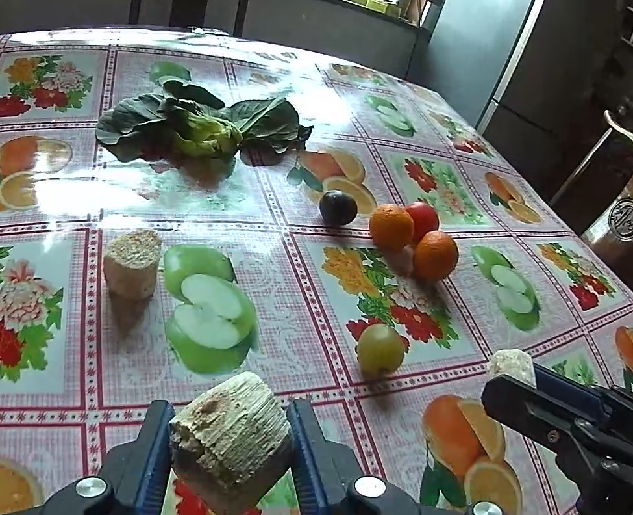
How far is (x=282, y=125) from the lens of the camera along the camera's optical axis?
0.344 m

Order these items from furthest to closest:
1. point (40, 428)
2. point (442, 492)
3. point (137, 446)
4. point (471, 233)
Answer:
point (471, 233) → point (442, 492) → point (40, 428) → point (137, 446)

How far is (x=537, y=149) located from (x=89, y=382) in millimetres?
1725

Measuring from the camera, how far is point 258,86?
398 mm

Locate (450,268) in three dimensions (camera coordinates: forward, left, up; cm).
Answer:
(28.0, -9.8, -0.6)

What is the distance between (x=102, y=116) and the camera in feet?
0.941

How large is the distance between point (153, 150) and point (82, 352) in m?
0.184

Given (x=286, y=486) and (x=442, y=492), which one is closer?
(x=286, y=486)

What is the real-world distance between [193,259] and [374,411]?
0.436ft

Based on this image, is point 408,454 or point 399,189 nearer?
point 408,454

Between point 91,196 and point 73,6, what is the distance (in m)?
1.344

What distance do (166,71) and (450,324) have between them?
0.345 meters

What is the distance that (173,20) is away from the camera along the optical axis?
3.732ft

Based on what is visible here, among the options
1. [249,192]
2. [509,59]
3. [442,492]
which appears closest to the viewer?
[442,492]

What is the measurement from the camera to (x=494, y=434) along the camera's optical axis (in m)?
0.213

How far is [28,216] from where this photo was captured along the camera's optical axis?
0.202 metres

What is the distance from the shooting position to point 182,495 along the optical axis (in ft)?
0.432

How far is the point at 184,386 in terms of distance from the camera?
0.550ft

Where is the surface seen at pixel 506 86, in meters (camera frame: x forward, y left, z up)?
(1.243, -0.714, 0.620)

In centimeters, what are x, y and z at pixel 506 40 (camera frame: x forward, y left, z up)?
(121.7, -74.6, 80.8)

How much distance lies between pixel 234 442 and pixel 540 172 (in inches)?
71.20

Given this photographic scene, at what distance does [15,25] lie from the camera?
0.960 m

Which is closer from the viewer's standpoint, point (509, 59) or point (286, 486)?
point (286, 486)
